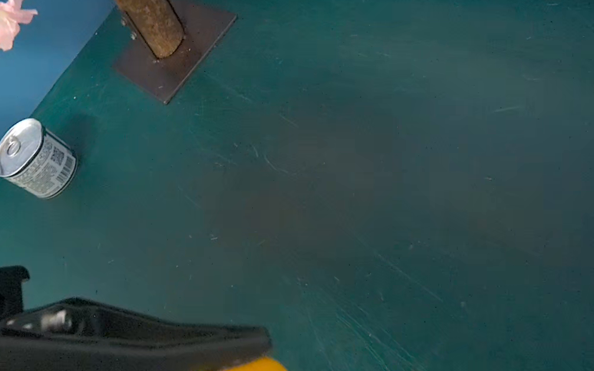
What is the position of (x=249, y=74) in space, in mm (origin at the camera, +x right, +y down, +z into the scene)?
(-58, -123, 464)

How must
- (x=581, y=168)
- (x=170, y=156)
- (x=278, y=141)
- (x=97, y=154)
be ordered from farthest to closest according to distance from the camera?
(x=97, y=154), (x=170, y=156), (x=278, y=141), (x=581, y=168)

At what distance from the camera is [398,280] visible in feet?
1.07

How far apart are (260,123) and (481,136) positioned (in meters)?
0.20

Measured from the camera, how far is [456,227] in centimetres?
33.5

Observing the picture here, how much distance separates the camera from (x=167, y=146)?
1.473 feet

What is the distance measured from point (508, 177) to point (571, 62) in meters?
0.11

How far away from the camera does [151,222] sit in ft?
1.34

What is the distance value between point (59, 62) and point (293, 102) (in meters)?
0.42

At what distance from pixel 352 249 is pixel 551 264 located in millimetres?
132

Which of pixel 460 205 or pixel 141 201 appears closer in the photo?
pixel 460 205

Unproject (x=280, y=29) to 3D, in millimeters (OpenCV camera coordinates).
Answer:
(-24, -176, 484)

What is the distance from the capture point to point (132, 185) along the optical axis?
438 millimetres

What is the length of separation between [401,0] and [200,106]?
245 mm

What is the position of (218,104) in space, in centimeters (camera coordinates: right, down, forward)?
(-9.4, -9.0, 45.8)

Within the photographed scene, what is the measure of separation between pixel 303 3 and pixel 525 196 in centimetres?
31.4

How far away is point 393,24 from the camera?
444 mm

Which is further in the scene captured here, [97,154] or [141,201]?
[97,154]

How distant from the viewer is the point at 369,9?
461mm

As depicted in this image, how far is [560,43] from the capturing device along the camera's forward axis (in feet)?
1.27

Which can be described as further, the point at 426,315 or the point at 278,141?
the point at 278,141

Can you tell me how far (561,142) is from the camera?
0.35 m

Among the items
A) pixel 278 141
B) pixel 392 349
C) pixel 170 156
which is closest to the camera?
pixel 392 349
